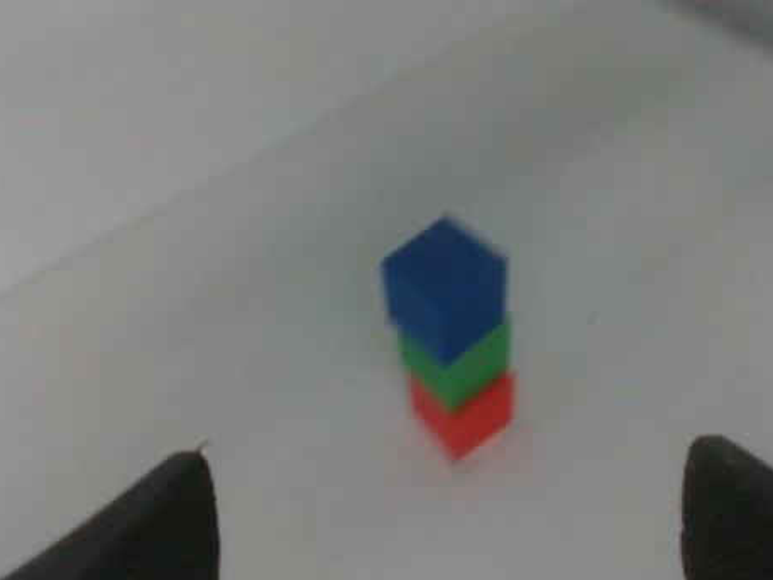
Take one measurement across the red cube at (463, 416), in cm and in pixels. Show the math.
Actual size ~ 6.0 cm
Opposite edges: (420, 417), (512, 416)
Apparent size = sqrt((512 - 420)**2 + (417 - 416)**2) = 92 px
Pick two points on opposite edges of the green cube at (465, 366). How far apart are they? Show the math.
Actual size ~ 5.8 cm
Opposite edges: (413, 373), (507, 361)
Apparent size = sqrt((507 - 413)**2 + (373 - 361)**2) = 95 px
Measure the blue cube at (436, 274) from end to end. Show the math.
Actual size ~ 6.8 cm
Opposite edges: (411, 242), (484, 335)
Apparent size = sqrt((484 - 411)**2 + (335 - 242)**2) = 118 px
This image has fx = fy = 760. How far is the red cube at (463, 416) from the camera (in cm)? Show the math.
Depth = focal length * actual size / apparent size = 760 * 6.0 / 92 = 49.6 cm
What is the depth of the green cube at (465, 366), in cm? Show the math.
Depth = focal length * actual size / apparent size = 760 * 5.8 / 95 = 46.4 cm
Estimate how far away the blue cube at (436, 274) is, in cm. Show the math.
Depth = focal length * actual size / apparent size = 760 * 6.8 / 118 = 43.8 cm
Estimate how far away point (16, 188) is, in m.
0.592
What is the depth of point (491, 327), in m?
0.437
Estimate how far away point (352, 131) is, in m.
0.720
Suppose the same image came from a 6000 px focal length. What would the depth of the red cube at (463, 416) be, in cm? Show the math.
Depth = focal length * actual size / apparent size = 6000 * 6.0 / 92 = 391.3 cm
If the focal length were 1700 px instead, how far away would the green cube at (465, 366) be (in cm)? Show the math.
Depth = focal length * actual size / apparent size = 1700 * 5.8 / 95 = 103.8 cm
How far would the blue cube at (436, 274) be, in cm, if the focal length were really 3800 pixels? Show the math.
Depth = focal length * actual size / apparent size = 3800 * 6.8 / 118 = 219.0 cm
